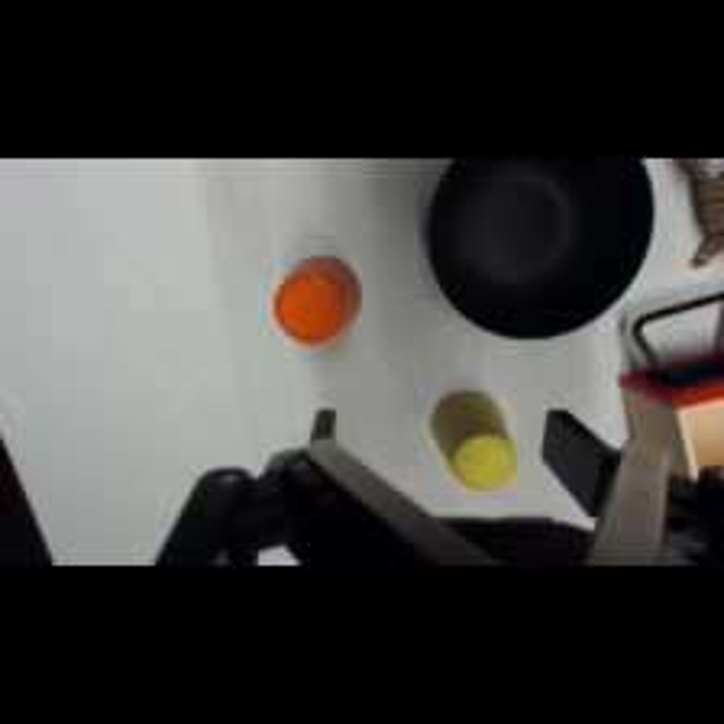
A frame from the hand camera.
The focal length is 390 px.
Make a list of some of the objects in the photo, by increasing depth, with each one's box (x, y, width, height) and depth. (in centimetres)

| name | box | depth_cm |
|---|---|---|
| orange cup | [275, 255, 87, 91] | 31.3 |
| red and beige box | [621, 375, 103, 107] | 32.6 |
| yellow cup | [433, 391, 84, 100] | 35.7 |
| black bowl | [430, 158, 226, 181] | 37.1 |

